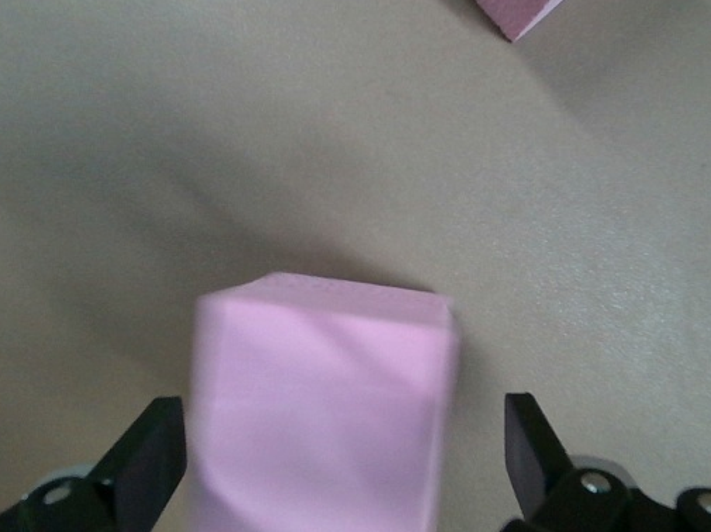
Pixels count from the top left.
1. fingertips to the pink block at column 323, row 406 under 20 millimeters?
no
